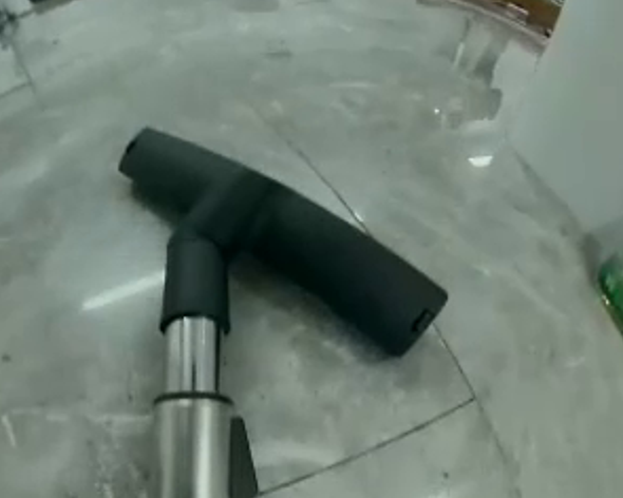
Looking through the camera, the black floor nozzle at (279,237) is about 19.7 cm away.
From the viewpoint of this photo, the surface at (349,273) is 19.1 cm away.
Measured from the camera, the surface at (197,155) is 23.0 cm away.
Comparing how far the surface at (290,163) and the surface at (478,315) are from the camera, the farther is the surface at (290,163).
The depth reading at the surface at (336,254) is 19.4 cm.
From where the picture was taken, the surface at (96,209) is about 23.6 cm away.
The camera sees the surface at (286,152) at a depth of 31.6 cm.
